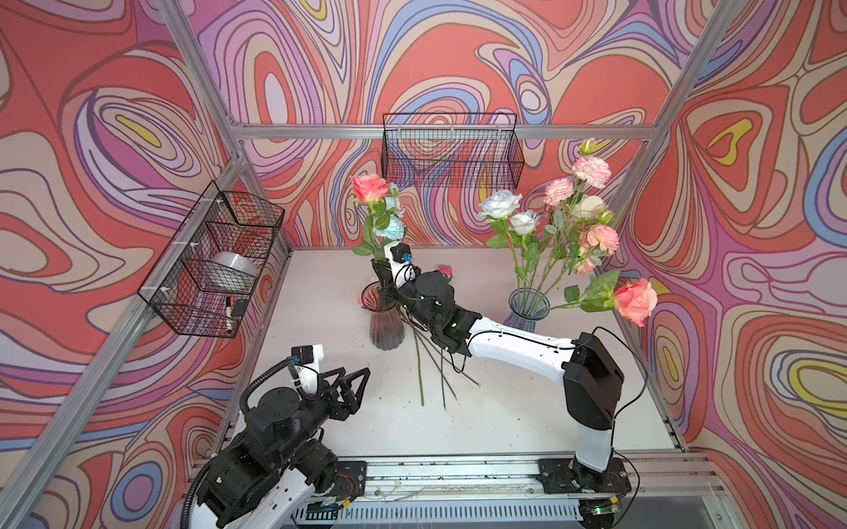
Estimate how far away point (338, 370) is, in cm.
67.2
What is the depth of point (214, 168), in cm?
86.3
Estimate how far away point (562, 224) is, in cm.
74.5
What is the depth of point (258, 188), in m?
1.03
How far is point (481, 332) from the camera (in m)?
0.56
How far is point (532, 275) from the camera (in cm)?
81.0
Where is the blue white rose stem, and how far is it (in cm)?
(522, 225), 74.4 cm
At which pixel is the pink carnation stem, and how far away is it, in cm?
(565, 193), 69.9 cm
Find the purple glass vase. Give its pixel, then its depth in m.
(527, 305), 0.845 m
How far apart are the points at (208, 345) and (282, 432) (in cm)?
51.5
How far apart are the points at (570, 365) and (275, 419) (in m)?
0.43
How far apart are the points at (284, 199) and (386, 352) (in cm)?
63.2
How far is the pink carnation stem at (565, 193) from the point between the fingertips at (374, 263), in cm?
44.7
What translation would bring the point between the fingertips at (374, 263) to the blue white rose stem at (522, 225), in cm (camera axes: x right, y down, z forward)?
34.0, -8.7, 0.3
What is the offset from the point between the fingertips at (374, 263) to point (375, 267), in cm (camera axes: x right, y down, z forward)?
0.4, 1.0, -1.4
